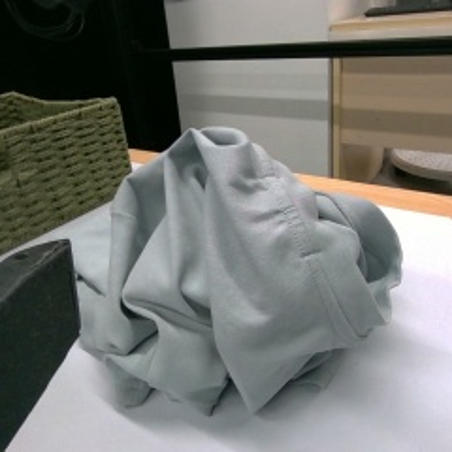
Measured across, the shirt comes to 17.1 centimeters.
The shirt is at a depth of 19.4 centimeters.
